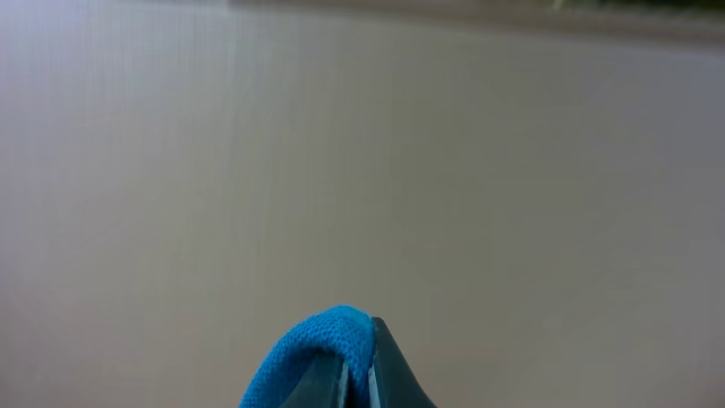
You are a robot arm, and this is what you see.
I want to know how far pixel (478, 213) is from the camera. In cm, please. 48.8
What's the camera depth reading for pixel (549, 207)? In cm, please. 48.9
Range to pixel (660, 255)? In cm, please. 51.0
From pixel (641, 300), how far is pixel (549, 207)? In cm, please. 20.9
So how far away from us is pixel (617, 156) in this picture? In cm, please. 47.3
